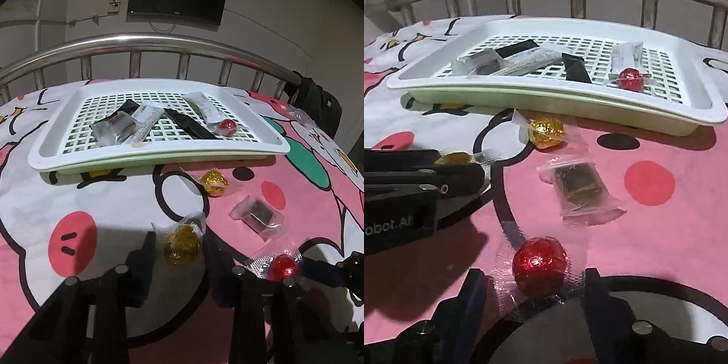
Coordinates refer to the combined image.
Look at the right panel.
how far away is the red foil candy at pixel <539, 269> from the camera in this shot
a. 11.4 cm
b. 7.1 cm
a
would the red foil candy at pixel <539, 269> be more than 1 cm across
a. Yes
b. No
a
